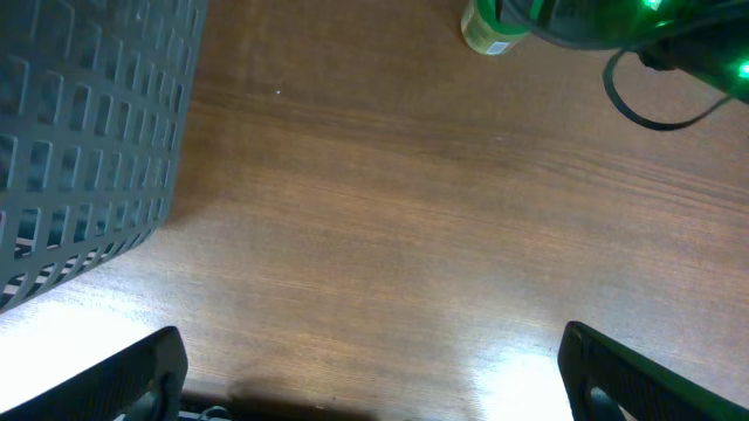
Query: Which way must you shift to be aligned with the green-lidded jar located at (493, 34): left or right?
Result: Right.
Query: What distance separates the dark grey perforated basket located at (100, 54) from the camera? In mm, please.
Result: Roughly 229 mm.
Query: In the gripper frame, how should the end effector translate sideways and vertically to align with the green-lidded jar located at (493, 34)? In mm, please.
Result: Right: 111 mm, up: 65 mm.
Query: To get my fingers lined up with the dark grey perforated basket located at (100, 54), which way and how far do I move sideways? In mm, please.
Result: Left: 168 mm.
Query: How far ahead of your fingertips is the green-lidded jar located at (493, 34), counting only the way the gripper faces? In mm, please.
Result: Roughly 329 mm.
